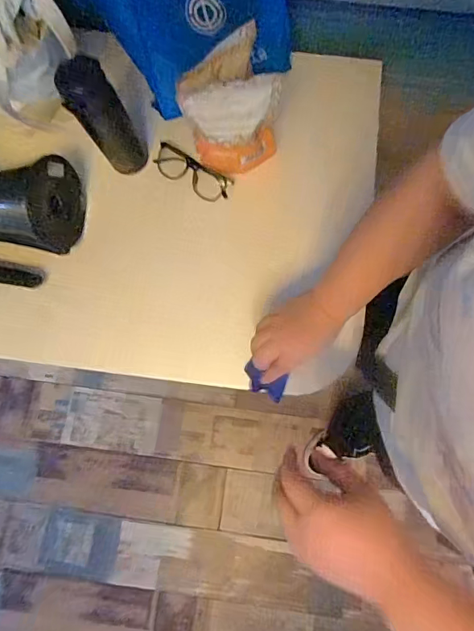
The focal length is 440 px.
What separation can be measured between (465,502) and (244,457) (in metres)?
1.140

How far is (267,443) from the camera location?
4.539 feet

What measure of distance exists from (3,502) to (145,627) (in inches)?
20.86

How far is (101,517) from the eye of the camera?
4.407 feet

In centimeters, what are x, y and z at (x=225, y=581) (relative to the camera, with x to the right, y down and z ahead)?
(-2.3, 70.9, 129.5)

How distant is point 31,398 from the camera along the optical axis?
4.623ft

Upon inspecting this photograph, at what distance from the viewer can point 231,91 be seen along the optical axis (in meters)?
0.530

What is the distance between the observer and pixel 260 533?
1.315 m

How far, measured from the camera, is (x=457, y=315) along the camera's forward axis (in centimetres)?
26.8

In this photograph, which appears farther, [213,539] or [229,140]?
[213,539]

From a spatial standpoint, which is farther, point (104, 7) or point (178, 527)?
point (178, 527)

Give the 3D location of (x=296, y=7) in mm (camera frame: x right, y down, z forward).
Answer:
(100, -521, 666)

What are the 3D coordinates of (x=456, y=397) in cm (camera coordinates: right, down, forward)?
(13.6, 4.7, 26.7)

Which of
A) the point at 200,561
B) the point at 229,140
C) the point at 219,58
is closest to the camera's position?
the point at 219,58

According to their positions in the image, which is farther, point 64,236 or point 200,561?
point 200,561

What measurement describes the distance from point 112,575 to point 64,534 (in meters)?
0.179

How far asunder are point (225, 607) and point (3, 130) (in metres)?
1.272

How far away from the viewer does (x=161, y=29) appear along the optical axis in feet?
2.044

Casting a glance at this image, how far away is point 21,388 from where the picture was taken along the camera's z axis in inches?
55.43

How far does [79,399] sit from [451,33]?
1.337m

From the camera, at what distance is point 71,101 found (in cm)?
54.2

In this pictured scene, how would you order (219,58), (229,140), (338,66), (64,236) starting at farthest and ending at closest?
(338,66) > (64,236) > (229,140) > (219,58)

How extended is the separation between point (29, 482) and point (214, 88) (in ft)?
4.194
